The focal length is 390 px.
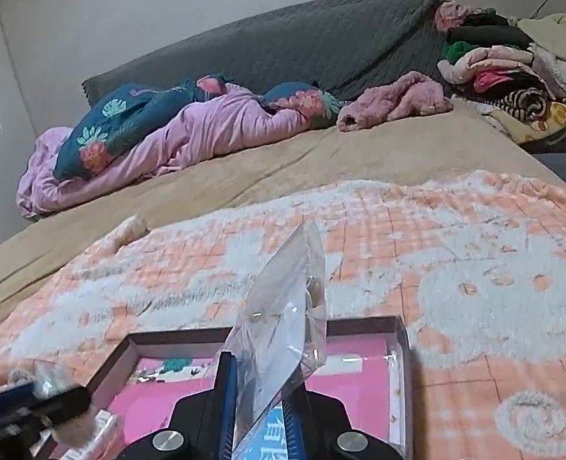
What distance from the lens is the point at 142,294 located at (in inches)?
22.80

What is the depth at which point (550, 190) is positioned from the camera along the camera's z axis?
0.524 meters

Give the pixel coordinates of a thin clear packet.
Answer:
(285, 322)

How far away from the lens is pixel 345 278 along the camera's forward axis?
19.40 inches

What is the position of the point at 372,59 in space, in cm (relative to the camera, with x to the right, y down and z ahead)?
(45.7, -86.7, 181.5)

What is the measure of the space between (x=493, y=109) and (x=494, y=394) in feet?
4.515

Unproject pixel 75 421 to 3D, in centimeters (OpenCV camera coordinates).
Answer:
(-12.2, 11.1, 18.7)

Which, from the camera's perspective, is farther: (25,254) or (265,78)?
(265,78)

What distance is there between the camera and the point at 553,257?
395mm

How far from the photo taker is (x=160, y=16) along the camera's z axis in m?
2.076

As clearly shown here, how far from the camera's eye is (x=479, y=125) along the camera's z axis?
1052 millimetres

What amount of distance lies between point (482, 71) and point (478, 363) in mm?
1406

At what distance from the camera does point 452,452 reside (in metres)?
0.226

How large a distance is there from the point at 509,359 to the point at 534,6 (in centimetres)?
218.1

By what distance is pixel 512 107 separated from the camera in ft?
4.147

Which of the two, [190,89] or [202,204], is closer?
[202,204]

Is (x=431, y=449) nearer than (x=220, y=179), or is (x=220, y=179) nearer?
(x=431, y=449)

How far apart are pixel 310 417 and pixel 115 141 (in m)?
1.604
